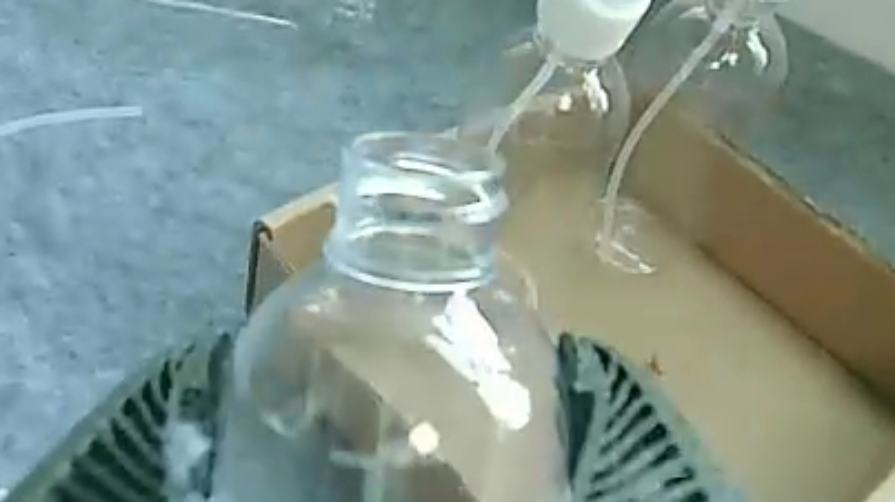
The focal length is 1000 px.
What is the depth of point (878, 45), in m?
0.456
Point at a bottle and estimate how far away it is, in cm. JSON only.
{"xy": [709, 56], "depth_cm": 28.2}
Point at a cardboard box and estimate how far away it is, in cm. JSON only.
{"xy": [827, 378], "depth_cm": 31.3}
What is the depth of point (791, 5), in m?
0.471
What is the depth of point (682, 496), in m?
0.093
